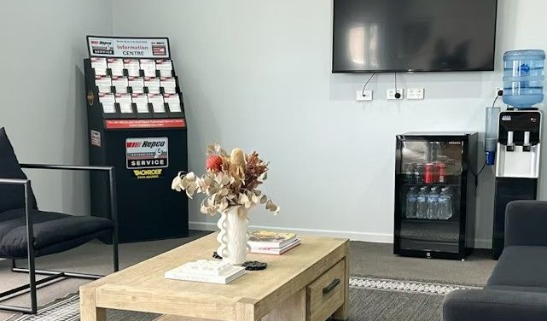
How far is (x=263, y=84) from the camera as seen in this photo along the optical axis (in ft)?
19.8

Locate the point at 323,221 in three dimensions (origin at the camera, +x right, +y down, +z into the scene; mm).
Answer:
(400, 488, 5985)

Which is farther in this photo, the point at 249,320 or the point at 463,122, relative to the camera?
the point at 463,122

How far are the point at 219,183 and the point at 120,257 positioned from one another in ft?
7.87

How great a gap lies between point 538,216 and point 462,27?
6.68 feet

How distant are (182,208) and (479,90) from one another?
242cm

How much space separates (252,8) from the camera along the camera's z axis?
19.7 ft

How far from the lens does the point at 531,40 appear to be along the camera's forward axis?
17.5 feet

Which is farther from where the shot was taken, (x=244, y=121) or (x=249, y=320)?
(x=244, y=121)

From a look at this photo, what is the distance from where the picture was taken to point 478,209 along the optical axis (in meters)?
5.57

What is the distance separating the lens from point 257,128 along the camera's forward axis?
610cm

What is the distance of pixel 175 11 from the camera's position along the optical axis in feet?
20.3

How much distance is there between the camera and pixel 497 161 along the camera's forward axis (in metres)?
5.12

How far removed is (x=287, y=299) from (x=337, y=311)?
740 millimetres

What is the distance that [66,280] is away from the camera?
4.58 m

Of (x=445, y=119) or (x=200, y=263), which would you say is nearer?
(x=200, y=263)

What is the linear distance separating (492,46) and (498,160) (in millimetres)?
832

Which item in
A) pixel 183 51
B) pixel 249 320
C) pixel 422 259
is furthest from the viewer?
pixel 183 51

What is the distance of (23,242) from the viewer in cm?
376

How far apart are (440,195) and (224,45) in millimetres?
2140

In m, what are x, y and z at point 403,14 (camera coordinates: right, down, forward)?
(0.94, -1.06, 5.50)

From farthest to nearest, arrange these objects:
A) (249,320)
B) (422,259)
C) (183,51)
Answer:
(183,51) > (422,259) > (249,320)

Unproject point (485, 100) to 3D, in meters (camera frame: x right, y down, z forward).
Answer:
(1.53, -0.43, 5.47)
